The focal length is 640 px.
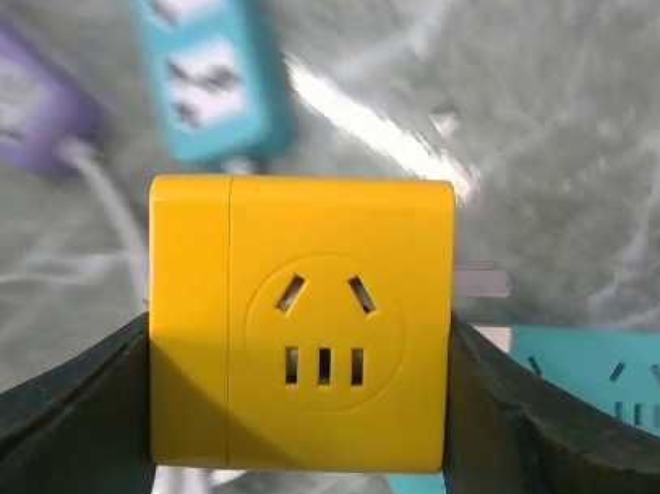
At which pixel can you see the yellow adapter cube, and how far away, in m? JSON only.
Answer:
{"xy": [300, 323], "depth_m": 0.125}

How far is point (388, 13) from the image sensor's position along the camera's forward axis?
0.285 metres

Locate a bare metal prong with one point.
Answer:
(480, 285)

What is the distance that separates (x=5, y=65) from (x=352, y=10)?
0.556 feet

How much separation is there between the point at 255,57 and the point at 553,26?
0.127 metres

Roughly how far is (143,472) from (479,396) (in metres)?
0.067

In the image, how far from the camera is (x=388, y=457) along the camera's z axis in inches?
4.95

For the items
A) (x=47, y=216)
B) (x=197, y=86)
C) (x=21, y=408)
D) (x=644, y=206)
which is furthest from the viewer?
(x=47, y=216)

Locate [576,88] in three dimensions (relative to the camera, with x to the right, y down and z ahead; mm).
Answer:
(102, -66, 263)

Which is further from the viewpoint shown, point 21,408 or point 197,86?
point 197,86

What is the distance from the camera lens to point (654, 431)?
0.723ft

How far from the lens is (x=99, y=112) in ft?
1.050

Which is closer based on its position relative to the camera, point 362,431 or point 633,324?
point 362,431

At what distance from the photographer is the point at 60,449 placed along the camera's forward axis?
0.087 metres

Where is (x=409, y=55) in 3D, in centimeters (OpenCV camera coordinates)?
(3.5, -8.5, 28.2)

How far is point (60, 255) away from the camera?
0.330 meters

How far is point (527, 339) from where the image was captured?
237 millimetres

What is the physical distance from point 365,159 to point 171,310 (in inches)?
6.93

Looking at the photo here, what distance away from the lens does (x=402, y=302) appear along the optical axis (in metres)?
0.125
